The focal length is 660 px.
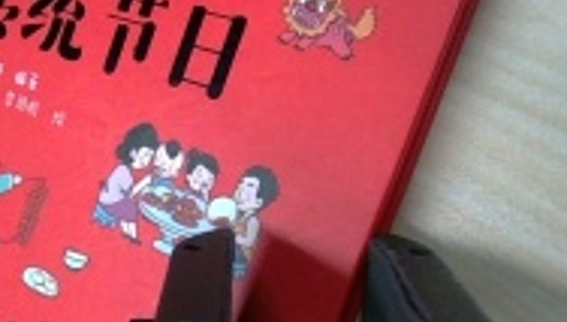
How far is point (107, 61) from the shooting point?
0.392ft

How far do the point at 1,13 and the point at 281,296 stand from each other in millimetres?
95

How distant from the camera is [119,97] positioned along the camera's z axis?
0.115 meters

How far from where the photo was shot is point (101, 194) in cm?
11.4

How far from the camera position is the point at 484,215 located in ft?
0.357

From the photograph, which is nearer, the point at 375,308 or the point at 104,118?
the point at 375,308

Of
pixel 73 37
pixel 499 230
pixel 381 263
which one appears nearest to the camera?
pixel 381 263

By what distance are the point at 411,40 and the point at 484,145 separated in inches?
1.03

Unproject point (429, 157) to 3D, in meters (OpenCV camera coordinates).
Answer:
(0.023, 0.000, 0.107)

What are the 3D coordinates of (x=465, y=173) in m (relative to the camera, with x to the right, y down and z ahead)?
(0.030, 0.002, 0.111)

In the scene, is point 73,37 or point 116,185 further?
point 73,37

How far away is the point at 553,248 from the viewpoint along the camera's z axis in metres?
0.104

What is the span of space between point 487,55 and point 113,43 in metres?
0.065

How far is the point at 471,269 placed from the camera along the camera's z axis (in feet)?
0.354

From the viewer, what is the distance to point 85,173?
0.118 m

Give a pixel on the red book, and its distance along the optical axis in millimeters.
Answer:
[49,100], 136 millimeters

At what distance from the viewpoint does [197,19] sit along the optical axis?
10.8 centimetres

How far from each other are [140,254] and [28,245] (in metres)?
0.039
